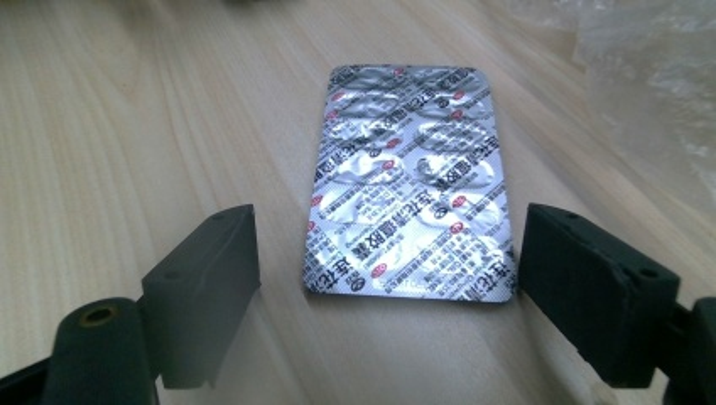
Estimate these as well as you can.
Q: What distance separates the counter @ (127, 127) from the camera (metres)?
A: 0.139 m.
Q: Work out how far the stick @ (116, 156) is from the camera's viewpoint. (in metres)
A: Not in this picture.
